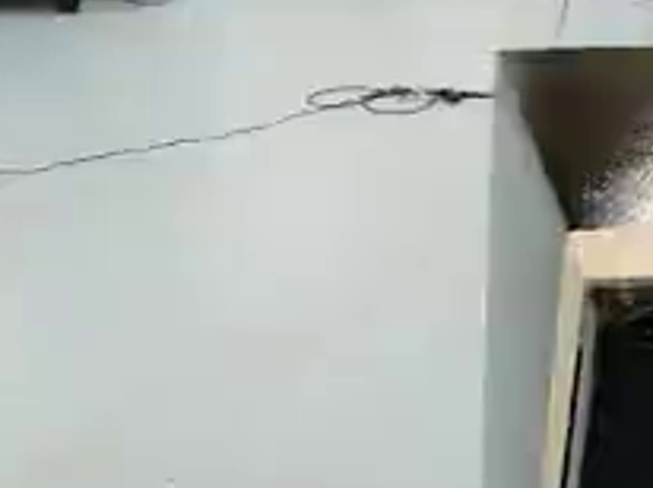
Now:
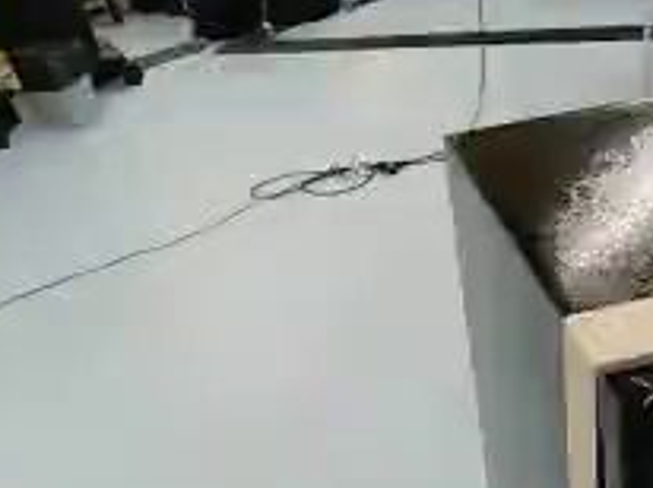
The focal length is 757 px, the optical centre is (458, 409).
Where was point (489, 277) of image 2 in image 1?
[510, 191]
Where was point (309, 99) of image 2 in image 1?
[384, 14]
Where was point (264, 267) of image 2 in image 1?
[310, 175]
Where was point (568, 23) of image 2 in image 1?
out of view
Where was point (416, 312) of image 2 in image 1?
[451, 244]
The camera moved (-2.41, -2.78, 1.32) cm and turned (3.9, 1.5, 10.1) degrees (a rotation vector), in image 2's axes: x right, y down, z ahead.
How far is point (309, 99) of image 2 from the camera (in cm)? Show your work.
In image 1: (384, 14)
Lens distortion: small
With the camera's turn undone = (384, 14) rotated by (-3.9, -1.5, -10.1) degrees = (305, 96)
Shift in x = 305 - 309 = -4 px, too small to triangulate
Estimated depth ~ 380.3 cm
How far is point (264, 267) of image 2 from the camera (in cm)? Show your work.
In image 1: (310, 175)
Lens distortion: small
With the camera's turn undone = (310, 175) rotated by (-3.9, -1.5, -10.1) degrees = (258, 260)
Shift in y = 260 - 267 = -7 px, too small to triangulate
Estimated depth ~ 233.3 cm
